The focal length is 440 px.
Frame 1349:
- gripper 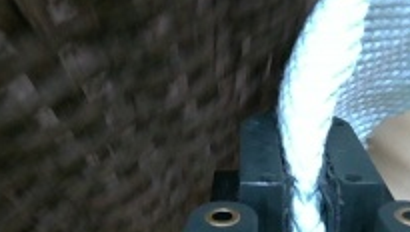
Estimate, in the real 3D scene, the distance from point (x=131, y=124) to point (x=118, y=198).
I'd say 0.029 m.
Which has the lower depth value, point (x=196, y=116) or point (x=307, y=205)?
Point (x=307, y=205), it seems.
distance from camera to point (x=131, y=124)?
That's 0.113 m.
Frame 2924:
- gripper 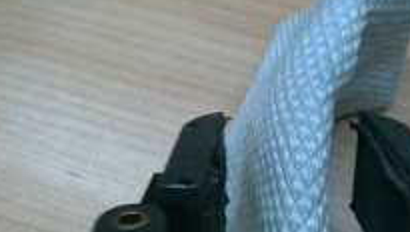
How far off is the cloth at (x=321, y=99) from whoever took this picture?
The cloth at (x=321, y=99) sits about 0.084 m away.
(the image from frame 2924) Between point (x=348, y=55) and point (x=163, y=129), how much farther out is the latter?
I'd say 0.070 m.
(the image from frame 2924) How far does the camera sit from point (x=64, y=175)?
About 0.153 m from the camera.
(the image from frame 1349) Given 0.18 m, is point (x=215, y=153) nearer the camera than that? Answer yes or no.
yes
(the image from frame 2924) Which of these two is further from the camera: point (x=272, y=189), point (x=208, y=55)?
Point (x=208, y=55), by depth.
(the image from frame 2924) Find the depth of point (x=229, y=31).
About 0.177 m from the camera.
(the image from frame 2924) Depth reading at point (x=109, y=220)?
About 0.069 m.
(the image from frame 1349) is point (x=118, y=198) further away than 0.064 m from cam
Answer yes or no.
yes
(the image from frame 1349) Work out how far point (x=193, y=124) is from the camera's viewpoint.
Approximately 0.127 m.
